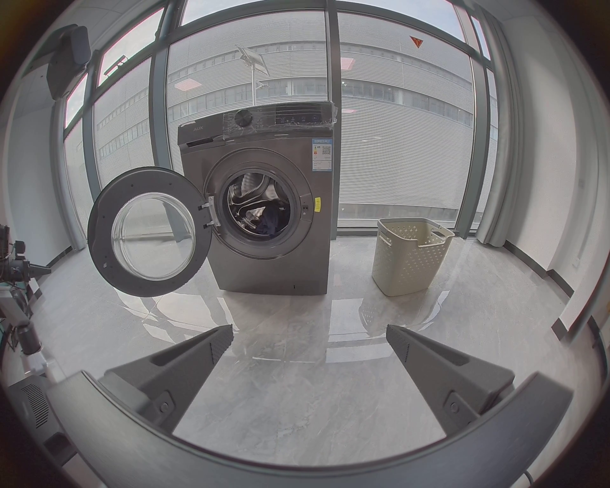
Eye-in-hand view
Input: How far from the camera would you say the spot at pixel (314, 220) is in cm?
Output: The spot at pixel (314, 220) lies at roughly 62.4 cm from the camera.
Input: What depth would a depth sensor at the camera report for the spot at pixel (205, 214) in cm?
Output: The spot at pixel (205, 214) appears at a camera distance of 57.4 cm.
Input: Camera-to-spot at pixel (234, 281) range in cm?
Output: The distance from the camera to the spot at pixel (234, 281) is 79.8 cm.
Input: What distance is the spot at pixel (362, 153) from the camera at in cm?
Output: From the viewpoint of this photo, the spot at pixel (362, 153) is 114.2 cm away.
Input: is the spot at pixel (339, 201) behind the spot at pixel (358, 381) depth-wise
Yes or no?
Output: yes
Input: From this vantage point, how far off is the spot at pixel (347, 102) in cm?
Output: The spot at pixel (347, 102) has a depth from the camera of 94.3 cm.
